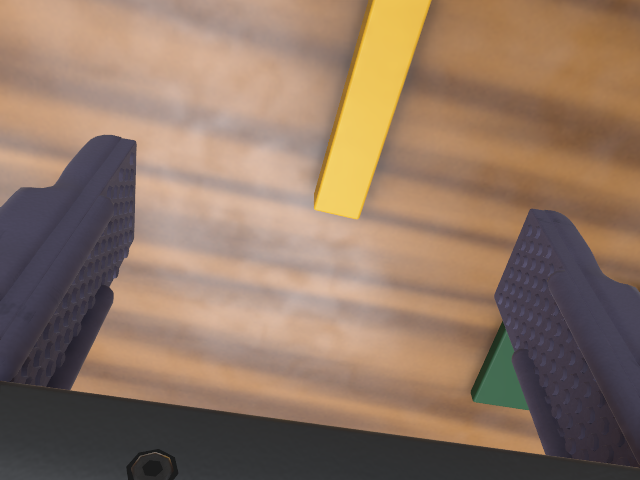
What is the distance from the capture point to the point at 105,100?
37.0 centimetres

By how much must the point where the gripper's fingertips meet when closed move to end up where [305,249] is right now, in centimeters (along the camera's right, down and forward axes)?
(-1.2, 1.1, 27.1)

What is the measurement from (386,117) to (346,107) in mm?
24

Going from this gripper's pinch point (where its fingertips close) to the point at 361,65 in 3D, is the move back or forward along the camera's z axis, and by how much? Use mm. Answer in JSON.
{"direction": "forward", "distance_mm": 183}

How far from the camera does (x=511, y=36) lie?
0.350m

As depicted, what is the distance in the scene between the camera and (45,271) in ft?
0.317

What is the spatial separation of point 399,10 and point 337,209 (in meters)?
0.122

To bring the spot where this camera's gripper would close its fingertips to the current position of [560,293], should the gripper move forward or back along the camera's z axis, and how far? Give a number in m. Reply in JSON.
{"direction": "back", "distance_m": 0.031}

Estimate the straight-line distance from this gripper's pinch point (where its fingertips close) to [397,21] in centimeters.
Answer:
20.8

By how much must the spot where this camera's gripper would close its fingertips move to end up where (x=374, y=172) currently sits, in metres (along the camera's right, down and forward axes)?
(0.031, -0.037, 0.217)

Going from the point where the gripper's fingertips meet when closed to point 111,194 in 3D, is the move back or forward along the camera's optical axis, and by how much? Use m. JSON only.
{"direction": "back", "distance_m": 0.029}

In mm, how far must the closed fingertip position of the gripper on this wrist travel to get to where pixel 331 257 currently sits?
275

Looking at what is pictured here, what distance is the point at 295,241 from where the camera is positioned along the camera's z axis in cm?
42.1

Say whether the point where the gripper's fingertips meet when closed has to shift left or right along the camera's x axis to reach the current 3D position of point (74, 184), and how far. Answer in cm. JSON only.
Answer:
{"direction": "left", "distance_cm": 5.0}

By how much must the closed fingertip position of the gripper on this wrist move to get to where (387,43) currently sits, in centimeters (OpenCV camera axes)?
(3.4, -10.2, 17.7)

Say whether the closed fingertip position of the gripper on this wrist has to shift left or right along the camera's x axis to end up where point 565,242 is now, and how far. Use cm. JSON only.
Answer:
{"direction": "right", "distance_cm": 5.3}

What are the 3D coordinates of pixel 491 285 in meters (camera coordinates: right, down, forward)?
(0.123, 0.033, 0.440)

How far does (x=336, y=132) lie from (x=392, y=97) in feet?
0.124

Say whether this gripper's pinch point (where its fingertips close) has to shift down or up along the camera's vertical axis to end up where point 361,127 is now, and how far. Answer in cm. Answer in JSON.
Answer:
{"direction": "up", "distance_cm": 6.1}

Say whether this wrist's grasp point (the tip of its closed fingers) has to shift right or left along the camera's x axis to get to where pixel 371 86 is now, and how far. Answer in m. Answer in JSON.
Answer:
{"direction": "right", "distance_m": 0.027}
